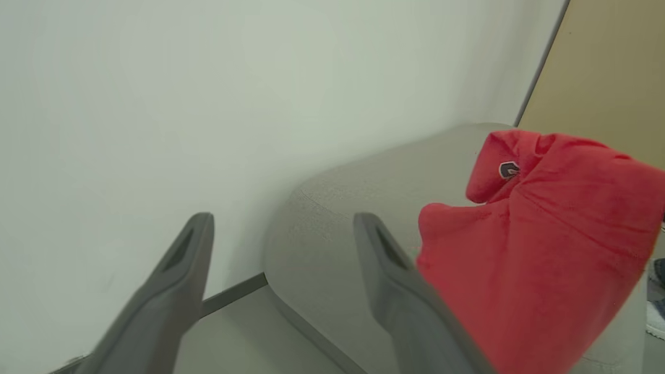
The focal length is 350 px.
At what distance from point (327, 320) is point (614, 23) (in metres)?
1.512

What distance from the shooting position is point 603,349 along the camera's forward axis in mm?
411

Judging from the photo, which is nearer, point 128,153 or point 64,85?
point 64,85

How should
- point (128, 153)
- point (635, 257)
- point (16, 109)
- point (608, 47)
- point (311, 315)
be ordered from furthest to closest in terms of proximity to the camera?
point (608, 47), point (311, 315), point (128, 153), point (16, 109), point (635, 257)

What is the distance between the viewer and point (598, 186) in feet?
0.792

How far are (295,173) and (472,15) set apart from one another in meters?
0.675

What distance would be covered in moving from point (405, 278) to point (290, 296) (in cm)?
54.0

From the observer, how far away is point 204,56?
499mm

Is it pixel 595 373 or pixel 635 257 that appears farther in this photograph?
pixel 595 373

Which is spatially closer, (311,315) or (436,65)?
(311,315)

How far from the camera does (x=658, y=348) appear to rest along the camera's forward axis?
2.816 ft

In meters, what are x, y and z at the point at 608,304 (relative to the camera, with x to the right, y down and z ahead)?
(0.181, 0.078, 0.241)

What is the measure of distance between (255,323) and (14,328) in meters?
0.436

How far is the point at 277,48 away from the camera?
0.587 meters

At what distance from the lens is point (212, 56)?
50.9 centimetres

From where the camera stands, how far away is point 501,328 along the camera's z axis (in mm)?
275

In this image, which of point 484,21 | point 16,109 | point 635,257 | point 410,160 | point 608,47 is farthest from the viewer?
point 608,47

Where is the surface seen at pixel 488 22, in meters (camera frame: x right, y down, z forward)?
(0.452, -0.480, 1.082)

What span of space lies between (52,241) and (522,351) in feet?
1.797

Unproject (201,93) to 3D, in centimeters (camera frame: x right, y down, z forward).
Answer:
(-19.7, -14.1, 51.7)

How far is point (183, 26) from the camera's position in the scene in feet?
1.505

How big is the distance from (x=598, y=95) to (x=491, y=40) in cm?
58.0

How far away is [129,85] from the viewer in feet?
1.425
